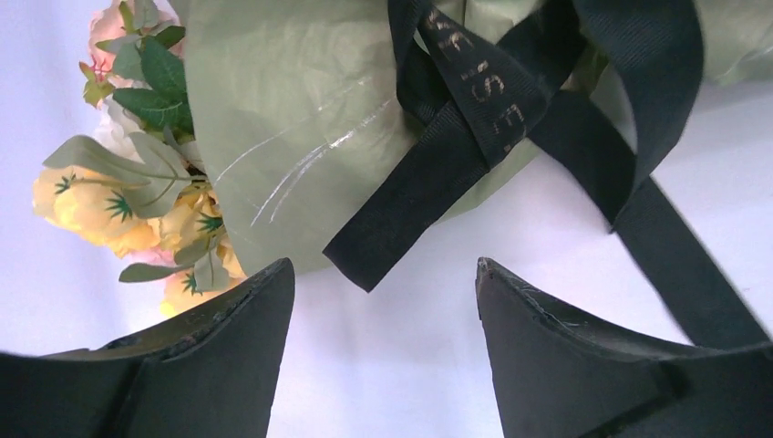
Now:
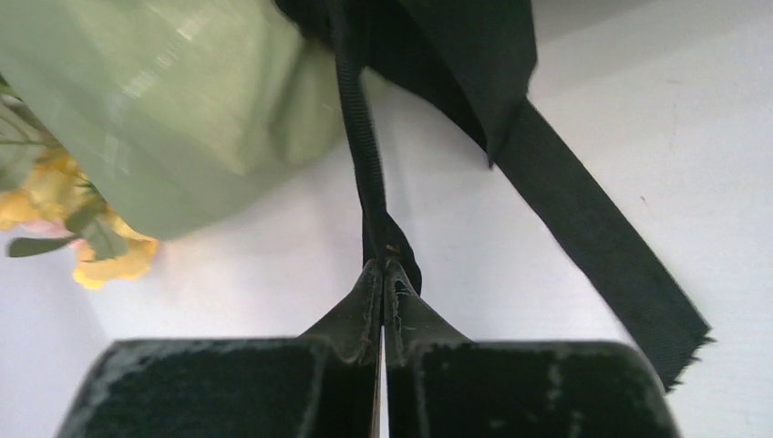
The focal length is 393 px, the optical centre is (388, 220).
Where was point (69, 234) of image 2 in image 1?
[175, 265]
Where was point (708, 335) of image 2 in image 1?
out of view
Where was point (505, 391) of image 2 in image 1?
on the gripper
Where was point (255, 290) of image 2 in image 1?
[334, 338]
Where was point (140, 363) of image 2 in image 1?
on the gripper
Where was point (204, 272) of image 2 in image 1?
hidden
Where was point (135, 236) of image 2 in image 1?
[237, 273]
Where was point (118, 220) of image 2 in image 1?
[230, 256]
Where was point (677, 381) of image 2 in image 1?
out of view
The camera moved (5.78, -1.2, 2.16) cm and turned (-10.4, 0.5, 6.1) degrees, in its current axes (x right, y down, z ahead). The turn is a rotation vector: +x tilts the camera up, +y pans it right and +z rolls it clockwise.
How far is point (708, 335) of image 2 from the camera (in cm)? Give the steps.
Same point in image 1: out of view, so can't triangulate
Depth by eye ≈ 13.7 cm
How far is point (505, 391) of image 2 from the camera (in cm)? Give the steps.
Same point in image 1: it moves with the camera, so can't triangulate
Depth by eye ≈ 3.1 cm
